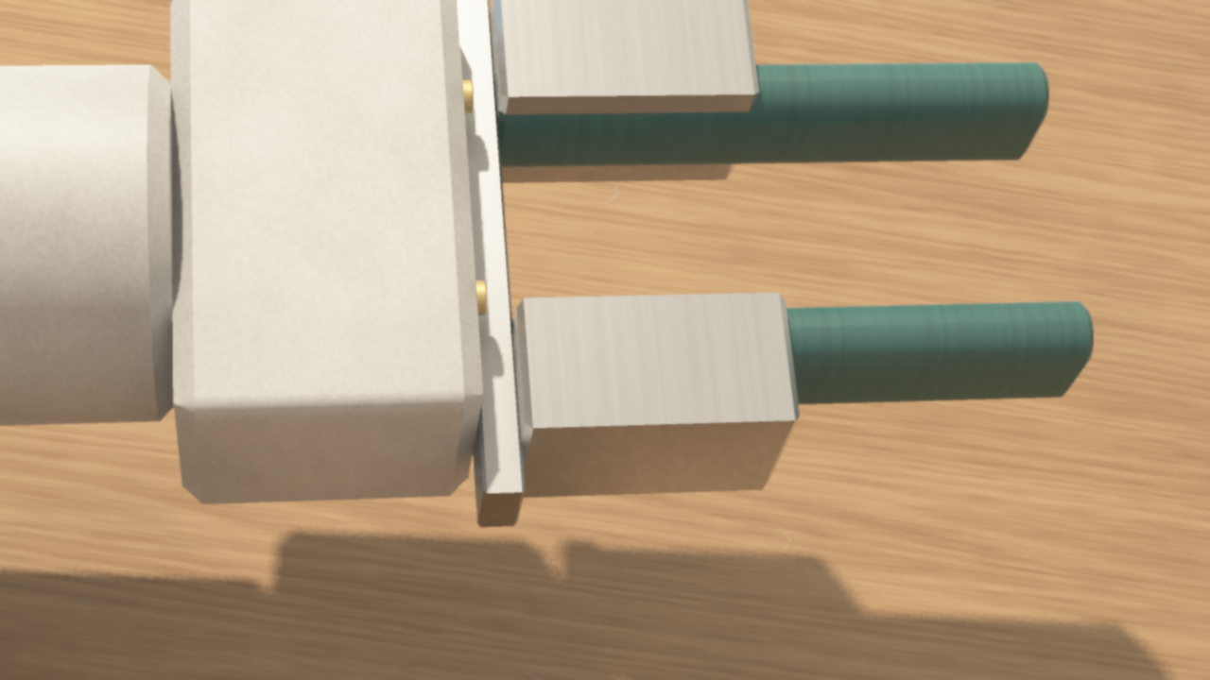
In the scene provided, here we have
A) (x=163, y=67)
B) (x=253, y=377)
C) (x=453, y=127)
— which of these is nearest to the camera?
(x=253, y=377)

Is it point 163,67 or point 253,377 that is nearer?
point 253,377

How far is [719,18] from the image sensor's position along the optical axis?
37.8 cm

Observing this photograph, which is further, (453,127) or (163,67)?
(163,67)

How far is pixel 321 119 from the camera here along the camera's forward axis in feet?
1.17

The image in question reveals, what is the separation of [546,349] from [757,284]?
171 mm

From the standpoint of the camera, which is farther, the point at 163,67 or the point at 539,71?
the point at 163,67

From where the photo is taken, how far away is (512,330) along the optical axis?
14.11 inches

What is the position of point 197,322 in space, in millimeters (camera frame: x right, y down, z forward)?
(-57, -2, 340)

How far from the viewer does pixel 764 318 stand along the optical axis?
356mm

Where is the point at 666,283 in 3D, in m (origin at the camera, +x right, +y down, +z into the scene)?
(0.013, -0.012, 0.510)

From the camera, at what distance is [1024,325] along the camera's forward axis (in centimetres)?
36.4

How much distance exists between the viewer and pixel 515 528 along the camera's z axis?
44.4 cm

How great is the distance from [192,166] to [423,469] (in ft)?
0.18

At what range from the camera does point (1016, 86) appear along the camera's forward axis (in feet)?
1.26

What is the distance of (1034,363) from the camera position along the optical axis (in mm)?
366

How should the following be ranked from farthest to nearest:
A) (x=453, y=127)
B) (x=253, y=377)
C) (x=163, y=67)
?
(x=163, y=67) > (x=453, y=127) > (x=253, y=377)

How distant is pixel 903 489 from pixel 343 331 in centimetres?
16.2

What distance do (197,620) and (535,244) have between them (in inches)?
5.26

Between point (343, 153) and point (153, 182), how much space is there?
2.9 centimetres

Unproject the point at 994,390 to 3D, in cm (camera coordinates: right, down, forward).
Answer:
(6.0, 0.8, 37.4)

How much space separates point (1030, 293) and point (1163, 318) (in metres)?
0.03

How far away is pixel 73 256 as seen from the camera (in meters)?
0.34
